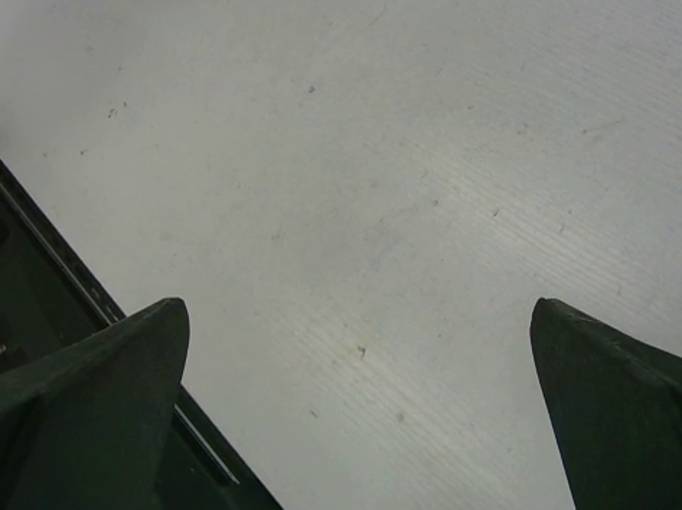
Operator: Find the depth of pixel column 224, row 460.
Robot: Approx. 37.8cm.
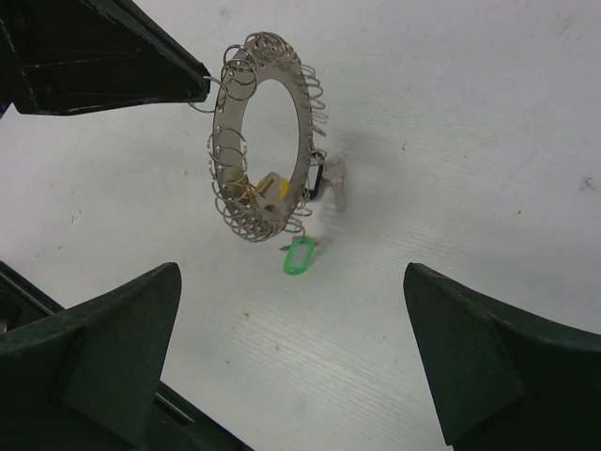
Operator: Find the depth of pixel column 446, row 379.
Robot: Approx. 10.8cm.
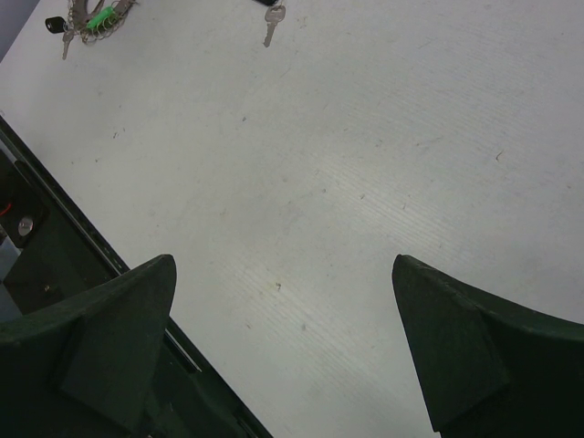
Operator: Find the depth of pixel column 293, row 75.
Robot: Approx. 39.0cm.
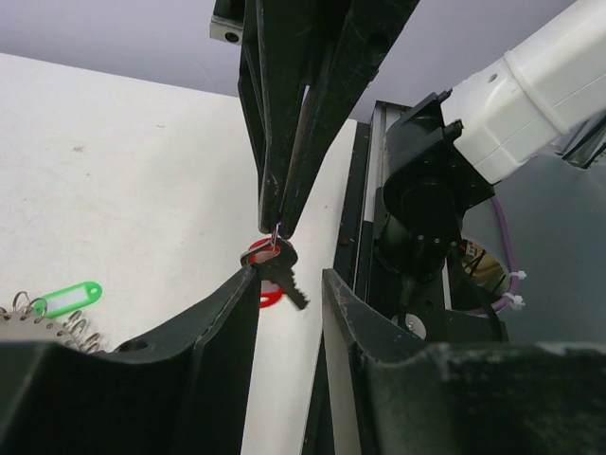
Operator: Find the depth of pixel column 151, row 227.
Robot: Approx. 36.3cm.
